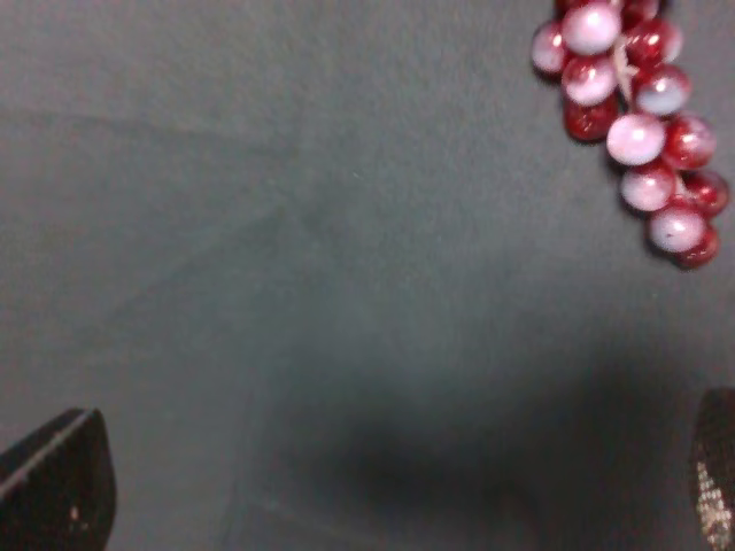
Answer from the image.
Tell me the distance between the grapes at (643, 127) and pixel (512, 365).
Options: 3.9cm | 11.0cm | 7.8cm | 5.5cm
11.0cm
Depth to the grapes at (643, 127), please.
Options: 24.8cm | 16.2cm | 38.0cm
24.8cm
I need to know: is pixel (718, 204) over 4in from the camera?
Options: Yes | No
Yes
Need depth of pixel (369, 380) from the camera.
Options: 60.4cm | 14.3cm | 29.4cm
29.4cm
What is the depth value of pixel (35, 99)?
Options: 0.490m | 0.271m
0.271m
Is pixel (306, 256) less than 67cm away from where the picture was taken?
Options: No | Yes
Yes
